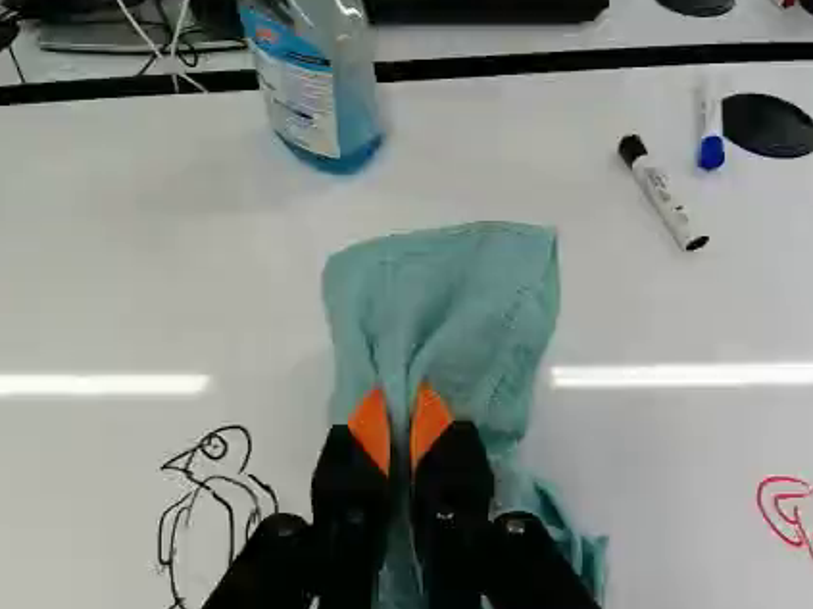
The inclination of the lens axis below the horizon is 58°.
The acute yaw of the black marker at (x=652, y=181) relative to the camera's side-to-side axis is 76°.
